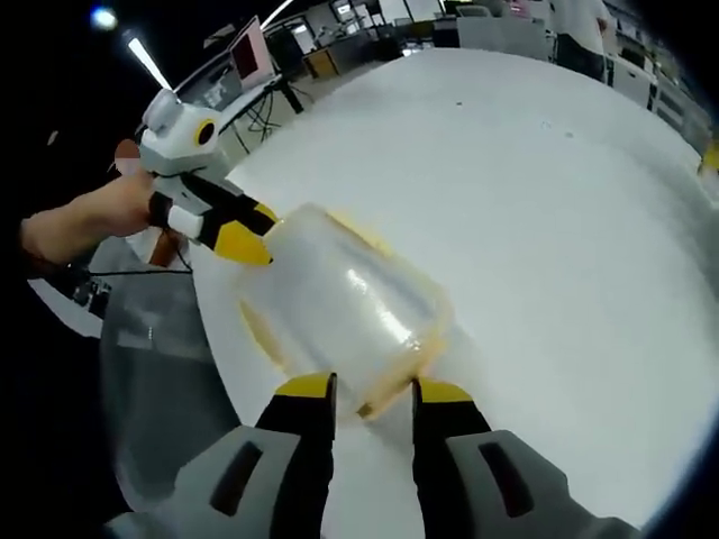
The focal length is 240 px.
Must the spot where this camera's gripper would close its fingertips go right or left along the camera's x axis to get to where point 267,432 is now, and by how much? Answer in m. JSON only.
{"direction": "left", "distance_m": 0.043}

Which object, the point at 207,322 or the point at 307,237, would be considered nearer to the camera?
the point at 307,237

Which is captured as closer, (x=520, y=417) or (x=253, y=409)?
(x=520, y=417)

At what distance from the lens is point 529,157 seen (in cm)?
23.8

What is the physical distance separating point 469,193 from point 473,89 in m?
0.353

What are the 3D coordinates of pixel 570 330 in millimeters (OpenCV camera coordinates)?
(171, 49, 145)

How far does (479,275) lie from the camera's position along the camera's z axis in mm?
201

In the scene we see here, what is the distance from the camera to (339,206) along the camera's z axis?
1.010ft

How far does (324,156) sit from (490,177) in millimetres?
287

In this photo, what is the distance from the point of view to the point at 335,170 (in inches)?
14.00

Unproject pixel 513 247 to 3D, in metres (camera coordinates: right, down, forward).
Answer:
(0.139, -0.025, 0.199)

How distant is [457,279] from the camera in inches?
8.15

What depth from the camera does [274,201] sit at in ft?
1.243

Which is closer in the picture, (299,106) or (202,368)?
(202,368)

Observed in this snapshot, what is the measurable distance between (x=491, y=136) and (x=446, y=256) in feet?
0.732

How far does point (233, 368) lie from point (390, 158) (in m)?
0.362

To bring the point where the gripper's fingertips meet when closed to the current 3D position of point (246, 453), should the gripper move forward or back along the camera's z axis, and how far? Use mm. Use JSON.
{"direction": "back", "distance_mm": 82}

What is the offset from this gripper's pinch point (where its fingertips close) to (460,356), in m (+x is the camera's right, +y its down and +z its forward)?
(0.063, 0.012, 0.048)

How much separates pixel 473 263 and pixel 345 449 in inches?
8.16

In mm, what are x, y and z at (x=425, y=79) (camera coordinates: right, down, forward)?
(148, -511, 461)

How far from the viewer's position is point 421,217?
0.829 ft

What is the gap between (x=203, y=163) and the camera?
18.4 centimetres

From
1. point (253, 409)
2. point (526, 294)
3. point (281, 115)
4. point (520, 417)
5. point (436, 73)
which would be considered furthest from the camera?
point (281, 115)

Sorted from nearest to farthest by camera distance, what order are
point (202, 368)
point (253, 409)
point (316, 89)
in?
point (253, 409)
point (202, 368)
point (316, 89)

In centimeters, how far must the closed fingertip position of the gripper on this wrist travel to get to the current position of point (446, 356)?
7.5

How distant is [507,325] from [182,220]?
0.277 m

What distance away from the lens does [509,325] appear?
17.1 centimetres
